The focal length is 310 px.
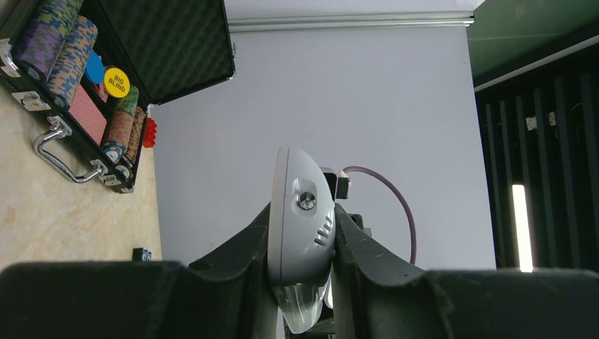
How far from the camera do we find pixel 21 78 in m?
0.324

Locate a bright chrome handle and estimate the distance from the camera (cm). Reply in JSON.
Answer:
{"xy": [56, 163], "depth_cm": 40.1}

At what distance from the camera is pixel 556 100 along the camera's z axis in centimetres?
196.0

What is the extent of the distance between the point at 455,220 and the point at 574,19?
1.793 m

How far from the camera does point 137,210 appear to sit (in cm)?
64.3

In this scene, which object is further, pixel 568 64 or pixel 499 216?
pixel 499 216

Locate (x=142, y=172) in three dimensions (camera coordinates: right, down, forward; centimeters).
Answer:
(-36.7, 0.7, 68.7)

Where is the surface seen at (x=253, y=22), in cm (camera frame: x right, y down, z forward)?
(-14.1, -40.8, 84.6)

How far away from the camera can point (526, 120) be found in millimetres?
2125

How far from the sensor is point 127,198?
60.5cm

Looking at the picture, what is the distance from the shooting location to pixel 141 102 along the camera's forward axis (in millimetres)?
621

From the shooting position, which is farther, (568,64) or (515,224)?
(515,224)

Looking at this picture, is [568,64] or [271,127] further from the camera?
[568,64]

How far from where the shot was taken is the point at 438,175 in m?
0.891

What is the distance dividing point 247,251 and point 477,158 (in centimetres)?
98.2

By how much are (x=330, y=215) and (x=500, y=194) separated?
8.934ft

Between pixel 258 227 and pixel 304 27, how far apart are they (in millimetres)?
881

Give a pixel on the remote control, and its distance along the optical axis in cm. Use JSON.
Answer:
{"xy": [299, 226], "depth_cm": 9.2}

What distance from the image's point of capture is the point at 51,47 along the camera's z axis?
353 millimetres
